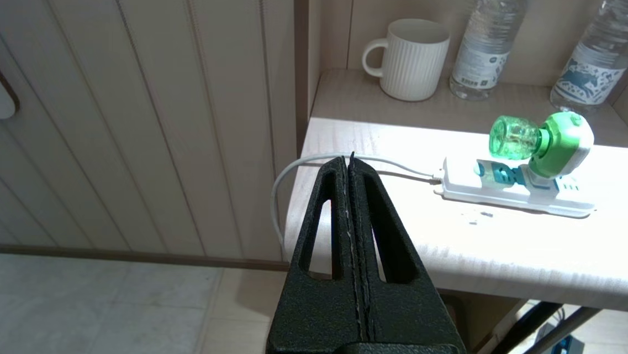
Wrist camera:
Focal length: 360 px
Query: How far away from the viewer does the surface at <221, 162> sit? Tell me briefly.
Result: Somewhere near 83.3 cm.
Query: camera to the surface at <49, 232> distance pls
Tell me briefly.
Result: The surface at <49, 232> sits about 111.1 cm away.
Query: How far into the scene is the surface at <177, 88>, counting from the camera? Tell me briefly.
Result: It's roughly 68.7 cm from the lens.
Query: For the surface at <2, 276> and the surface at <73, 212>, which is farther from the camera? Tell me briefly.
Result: Probably the surface at <2, 276>.
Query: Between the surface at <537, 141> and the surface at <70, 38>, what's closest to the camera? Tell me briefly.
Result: Should be the surface at <537, 141>.
